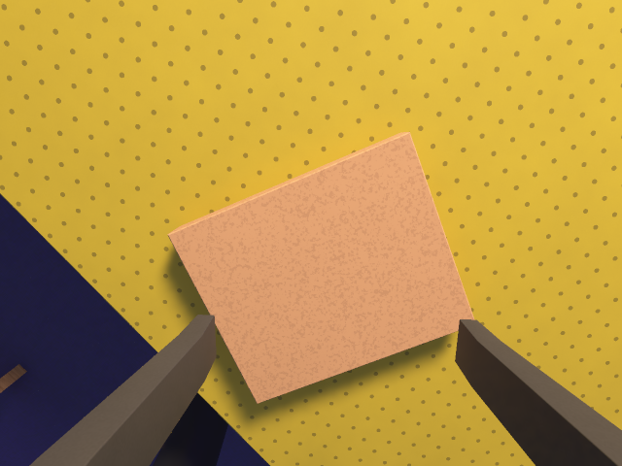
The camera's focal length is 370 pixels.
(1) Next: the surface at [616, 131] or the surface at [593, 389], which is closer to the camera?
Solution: surface at [616, 131]
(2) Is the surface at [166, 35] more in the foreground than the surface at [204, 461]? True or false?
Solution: True.
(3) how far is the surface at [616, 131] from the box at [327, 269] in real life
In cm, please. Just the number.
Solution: 22.8
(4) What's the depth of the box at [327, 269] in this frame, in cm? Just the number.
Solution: 26.4
